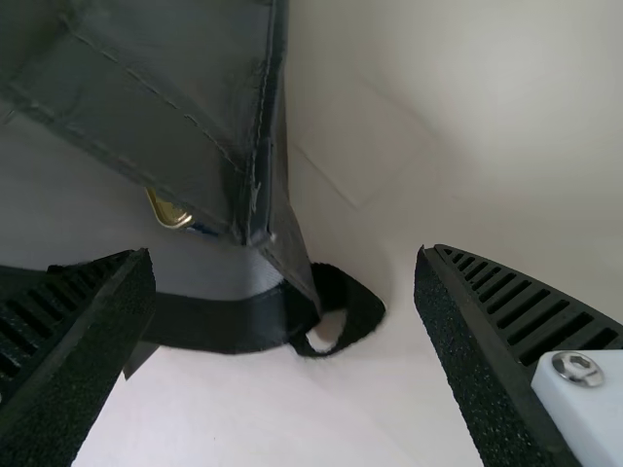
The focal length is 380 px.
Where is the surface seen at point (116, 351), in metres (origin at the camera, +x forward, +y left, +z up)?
(0.091, 0.047, -0.028)

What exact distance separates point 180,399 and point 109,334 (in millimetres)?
154

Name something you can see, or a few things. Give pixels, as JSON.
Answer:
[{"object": "tin", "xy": [171, 212]}]

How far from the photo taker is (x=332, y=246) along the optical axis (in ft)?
0.63

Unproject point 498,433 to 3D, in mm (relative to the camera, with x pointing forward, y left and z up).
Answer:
(66, -33, -35)

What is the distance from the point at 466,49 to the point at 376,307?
0.13 metres

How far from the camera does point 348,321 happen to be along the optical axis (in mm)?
173

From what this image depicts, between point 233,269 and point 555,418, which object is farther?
point 233,269

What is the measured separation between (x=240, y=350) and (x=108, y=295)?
0.10 meters

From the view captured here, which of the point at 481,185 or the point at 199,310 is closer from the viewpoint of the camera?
the point at 481,185

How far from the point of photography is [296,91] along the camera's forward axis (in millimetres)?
233

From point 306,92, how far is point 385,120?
0.192ft

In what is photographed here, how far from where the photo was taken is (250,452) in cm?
18.8

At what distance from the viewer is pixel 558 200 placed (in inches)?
5.80

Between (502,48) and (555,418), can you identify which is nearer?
(555,418)

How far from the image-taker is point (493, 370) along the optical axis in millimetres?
68

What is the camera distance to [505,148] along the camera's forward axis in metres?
0.16

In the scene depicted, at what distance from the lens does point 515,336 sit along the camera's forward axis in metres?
0.07
